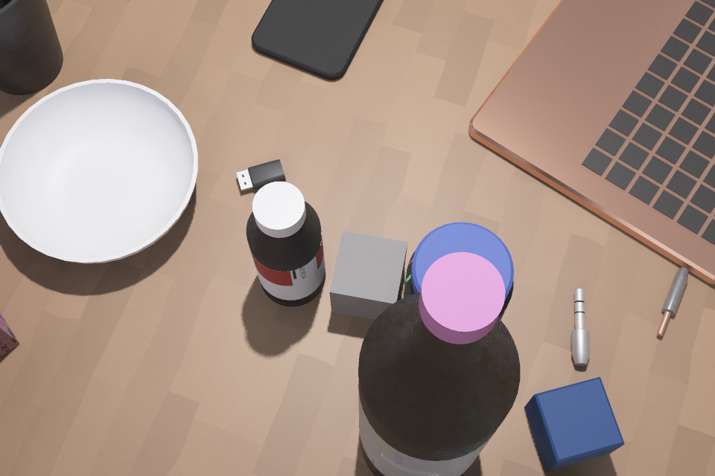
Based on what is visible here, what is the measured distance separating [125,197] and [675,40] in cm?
41.9

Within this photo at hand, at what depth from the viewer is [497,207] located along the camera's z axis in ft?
2.247

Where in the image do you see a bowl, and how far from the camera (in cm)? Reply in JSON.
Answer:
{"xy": [97, 171], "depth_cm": 69.2}

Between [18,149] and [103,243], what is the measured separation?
0.090 m

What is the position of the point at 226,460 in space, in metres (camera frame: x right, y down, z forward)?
(-0.084, 0.143, 0.621)

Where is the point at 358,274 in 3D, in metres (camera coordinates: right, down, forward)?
(0.001, 0.023, 0.621)

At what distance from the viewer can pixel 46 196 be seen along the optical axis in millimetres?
681

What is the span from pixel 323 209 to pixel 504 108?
0.150 metres

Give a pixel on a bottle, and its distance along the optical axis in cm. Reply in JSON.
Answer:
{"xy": [437, 372], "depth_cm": 39.9}

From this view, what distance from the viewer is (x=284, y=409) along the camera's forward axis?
63.3 centimetres

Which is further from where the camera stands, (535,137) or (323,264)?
(535,137)

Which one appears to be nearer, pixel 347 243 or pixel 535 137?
pixel 347 243

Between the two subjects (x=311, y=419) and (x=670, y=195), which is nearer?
(x=311, y=419)

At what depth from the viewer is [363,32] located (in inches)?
28.73

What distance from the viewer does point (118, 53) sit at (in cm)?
73.2

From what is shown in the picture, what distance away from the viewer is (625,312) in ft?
2.153

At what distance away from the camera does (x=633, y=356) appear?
64.5 cm

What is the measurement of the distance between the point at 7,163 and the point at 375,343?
13.79 inches

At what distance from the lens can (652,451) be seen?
622 mm
